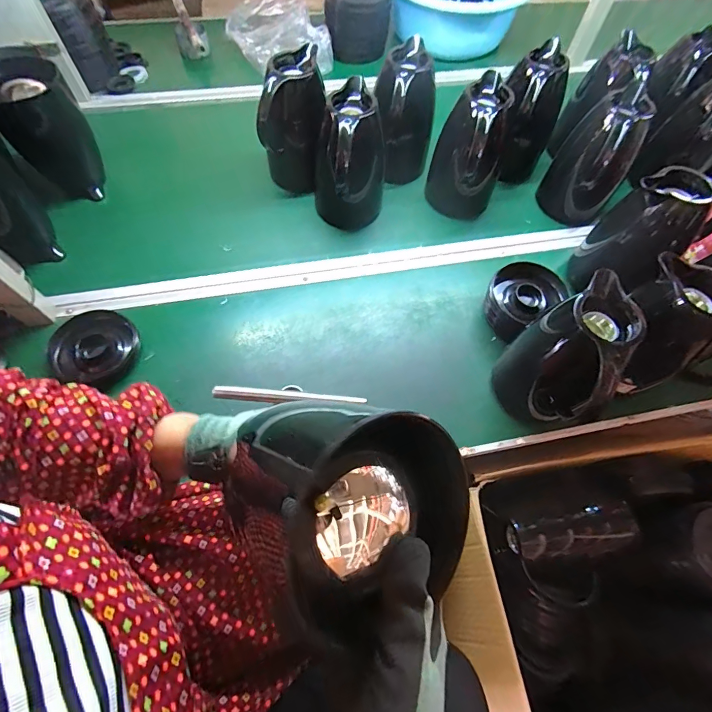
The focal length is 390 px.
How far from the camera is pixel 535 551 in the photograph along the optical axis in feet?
1.860

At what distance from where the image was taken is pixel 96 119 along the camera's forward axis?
0.852 meters

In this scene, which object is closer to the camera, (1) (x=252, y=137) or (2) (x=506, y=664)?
(2) (x=506, y=664)

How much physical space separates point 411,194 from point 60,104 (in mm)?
606

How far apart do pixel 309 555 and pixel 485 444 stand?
377mm

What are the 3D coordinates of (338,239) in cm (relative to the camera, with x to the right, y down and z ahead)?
(-3.2, -21.4, 72.0)

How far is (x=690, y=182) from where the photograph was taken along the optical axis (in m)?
0.532

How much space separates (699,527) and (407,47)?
902mm

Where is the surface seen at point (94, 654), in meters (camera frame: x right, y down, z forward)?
(-0.149, 0.170, 0.222)

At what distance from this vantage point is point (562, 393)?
49.5 cm

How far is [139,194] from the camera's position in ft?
2.601

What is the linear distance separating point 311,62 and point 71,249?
53.5 cm

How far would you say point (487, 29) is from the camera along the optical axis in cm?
96.2

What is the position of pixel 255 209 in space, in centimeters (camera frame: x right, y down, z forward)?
(-19.4, -28.2, 75.0)

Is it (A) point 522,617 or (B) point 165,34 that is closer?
(A) point 522,617

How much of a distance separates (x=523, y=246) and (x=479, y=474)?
435 mm

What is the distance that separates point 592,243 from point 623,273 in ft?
0.260

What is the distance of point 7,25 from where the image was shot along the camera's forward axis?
28.41 inches

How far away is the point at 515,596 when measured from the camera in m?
0.564

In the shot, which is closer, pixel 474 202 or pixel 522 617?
pixel 522 617

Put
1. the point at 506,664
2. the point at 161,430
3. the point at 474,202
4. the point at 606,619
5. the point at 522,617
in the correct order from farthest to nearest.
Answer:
the point at 474,202
the point at 606,619
the point at 522,617
the point at 506,664
the point at 161,430

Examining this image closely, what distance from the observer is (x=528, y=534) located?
567 mm

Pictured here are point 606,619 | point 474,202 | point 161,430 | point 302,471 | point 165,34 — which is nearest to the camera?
point 302,471
